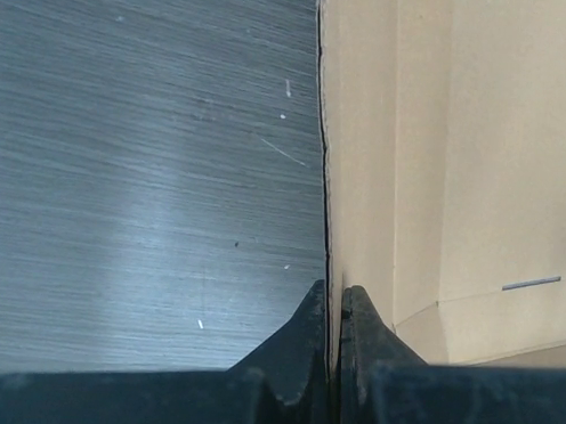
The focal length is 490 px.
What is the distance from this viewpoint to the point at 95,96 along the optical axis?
0.295m

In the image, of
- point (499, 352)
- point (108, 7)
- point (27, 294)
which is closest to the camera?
point (108, 7)

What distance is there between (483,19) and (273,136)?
0.540 ft

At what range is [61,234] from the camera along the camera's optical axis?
31.0cm

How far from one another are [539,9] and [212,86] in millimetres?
233

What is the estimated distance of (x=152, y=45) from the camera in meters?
0.294

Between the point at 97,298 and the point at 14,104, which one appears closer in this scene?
the point at 14,104

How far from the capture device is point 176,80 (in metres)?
0.301

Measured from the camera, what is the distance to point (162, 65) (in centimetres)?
29.8

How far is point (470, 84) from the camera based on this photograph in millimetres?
337

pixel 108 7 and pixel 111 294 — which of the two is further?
pixel 111 294

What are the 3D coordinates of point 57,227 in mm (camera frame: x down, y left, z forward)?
(9, 132, 309)

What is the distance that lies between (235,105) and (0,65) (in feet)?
0.408

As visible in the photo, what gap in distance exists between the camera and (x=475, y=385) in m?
0.031

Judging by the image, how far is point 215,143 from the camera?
0.314 m

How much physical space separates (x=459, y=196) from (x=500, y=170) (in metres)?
0.039

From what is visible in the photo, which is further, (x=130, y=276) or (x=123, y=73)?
(x=130, y=276)

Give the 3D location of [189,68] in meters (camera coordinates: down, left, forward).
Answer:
(-0.084, 0.053, 0.301)

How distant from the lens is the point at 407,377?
0.032 metres

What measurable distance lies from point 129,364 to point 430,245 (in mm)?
228

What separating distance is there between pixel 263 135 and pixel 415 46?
4.62 inches

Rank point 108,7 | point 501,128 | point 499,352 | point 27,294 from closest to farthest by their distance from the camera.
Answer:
point 108,7
point 27,294
point 501,128
point 499,352

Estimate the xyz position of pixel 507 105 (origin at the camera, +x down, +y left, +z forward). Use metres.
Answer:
(-0.078, -0.164, 0.346)
